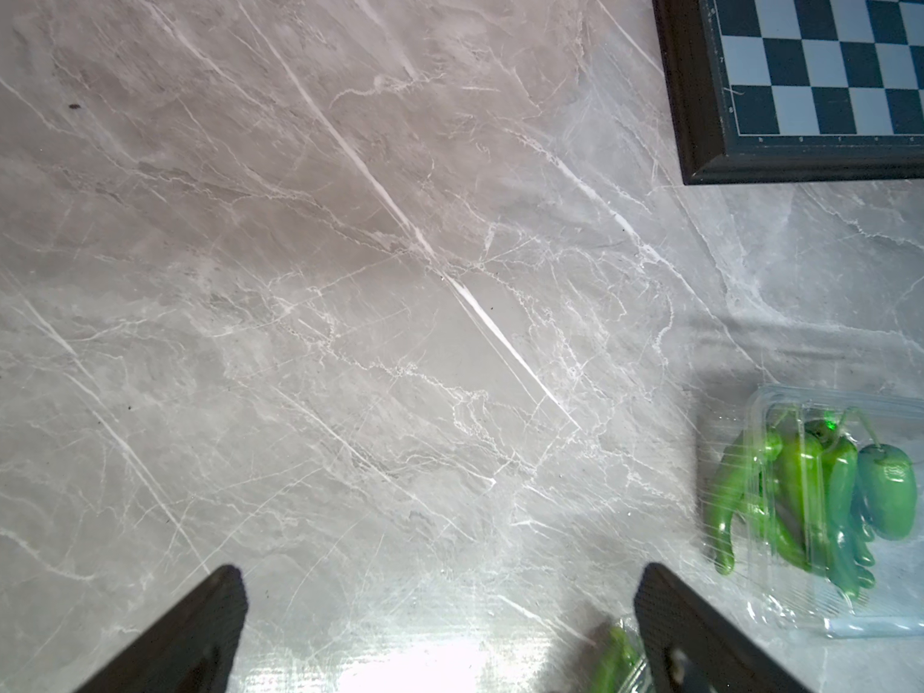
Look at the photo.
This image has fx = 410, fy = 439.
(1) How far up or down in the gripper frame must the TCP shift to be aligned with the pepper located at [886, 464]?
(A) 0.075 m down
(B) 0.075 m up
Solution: A
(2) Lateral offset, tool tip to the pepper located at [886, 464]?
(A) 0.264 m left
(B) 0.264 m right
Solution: B
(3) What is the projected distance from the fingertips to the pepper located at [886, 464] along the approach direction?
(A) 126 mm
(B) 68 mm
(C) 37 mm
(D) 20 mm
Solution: A
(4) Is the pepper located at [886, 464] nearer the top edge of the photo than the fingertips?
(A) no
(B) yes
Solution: B
